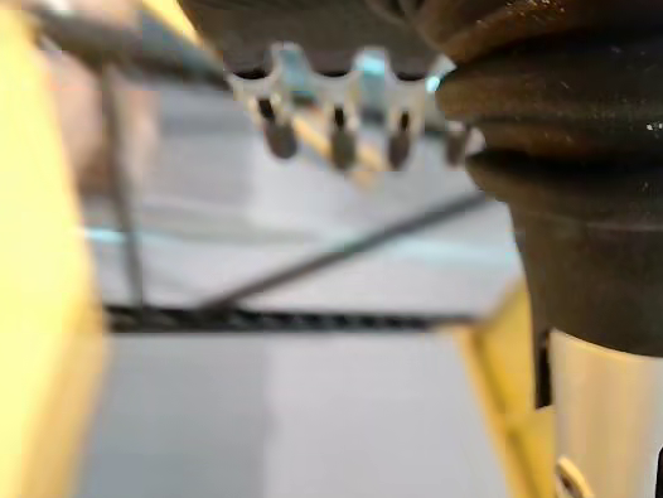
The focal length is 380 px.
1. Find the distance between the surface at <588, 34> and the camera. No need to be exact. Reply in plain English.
It's 6 cm away.
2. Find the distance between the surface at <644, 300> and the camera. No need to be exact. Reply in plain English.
It's 8 cm away.
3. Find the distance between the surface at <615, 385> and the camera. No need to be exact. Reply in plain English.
It's 9 cm away.
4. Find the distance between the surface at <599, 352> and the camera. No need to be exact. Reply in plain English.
It's 10 cm away.
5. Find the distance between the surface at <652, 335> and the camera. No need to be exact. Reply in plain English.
It's 8 cm away.
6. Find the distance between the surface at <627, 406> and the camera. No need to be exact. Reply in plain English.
It's 9 cm away.
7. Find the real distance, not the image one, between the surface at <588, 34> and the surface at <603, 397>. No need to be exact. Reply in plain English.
Around 9 cm, point to point.
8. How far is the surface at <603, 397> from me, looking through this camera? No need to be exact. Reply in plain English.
It's about 10 cm away.
